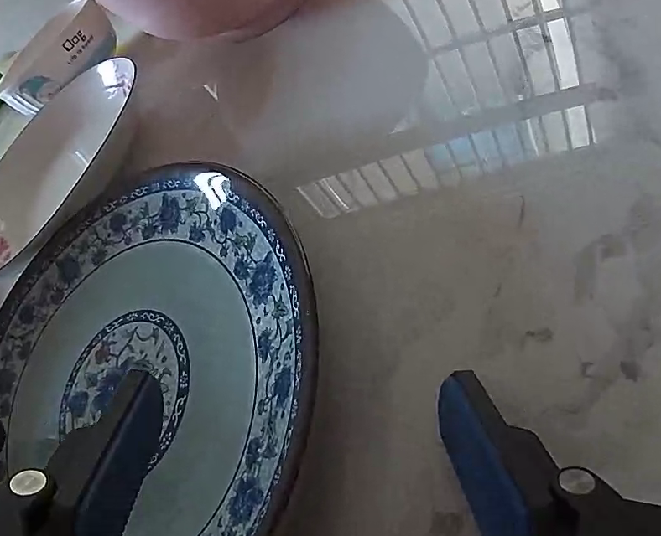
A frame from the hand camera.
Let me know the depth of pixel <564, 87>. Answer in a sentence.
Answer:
Relative to the camera, pixel <564, 87> sits at a depth of 15.4 centimetres.
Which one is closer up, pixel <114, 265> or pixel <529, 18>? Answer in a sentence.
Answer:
Between pixel <529, 18> and pixel <114, 265>, the nearer to the camera turns out to be pixel <529, 18>.
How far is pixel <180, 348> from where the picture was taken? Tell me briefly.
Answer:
The scene depth at pixel <180, 348> is 17.1 centimetres.
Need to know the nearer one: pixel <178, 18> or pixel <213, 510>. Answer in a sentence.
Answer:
Of the two, pixel <178, 18> and pixel <213, 510>, the one nearest the camera is pixel <213, 510>.
